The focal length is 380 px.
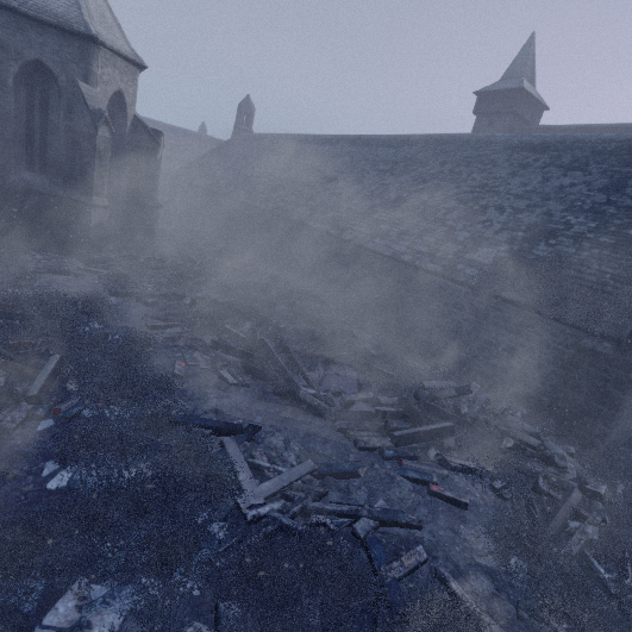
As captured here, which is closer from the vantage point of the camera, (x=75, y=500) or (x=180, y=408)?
(x=75, y=500)

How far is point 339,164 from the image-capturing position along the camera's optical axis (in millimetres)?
23751

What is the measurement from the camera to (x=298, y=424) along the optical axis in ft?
24.8

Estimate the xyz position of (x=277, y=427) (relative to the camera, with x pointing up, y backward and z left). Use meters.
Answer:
(-2.10, -7.33, 0.71)

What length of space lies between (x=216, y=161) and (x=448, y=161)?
1076 inches

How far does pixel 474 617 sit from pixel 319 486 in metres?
2.45

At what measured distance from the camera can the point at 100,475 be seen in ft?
17.4

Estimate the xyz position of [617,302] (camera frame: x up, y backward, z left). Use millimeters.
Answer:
(321, -8692, -7102)

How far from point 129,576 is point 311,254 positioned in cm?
1609

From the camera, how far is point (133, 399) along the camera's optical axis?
22.8 ft

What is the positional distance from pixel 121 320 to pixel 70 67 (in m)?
9.20

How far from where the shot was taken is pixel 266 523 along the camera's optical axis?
16.7ft

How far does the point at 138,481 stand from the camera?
5114 millimetres

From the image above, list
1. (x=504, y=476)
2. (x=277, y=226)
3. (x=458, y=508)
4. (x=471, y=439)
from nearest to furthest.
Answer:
(x=458, y=508) < (x=504, y=476) < (x=471, y=439) < (x=277, y=226)

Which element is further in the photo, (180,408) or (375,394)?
(375,394)

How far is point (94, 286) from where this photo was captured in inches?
487

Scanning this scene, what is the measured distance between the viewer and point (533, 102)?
2864 centimetres

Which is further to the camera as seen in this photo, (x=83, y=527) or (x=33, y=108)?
(x=33, y=108)

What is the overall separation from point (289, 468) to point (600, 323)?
7.95m

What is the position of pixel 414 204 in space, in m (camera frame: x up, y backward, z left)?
(4.87, -16.17, -4.29)

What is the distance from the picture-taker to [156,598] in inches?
152

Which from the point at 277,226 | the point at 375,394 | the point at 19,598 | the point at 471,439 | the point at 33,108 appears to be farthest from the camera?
the point at 277,226

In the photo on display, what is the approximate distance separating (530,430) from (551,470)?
1.54 metres
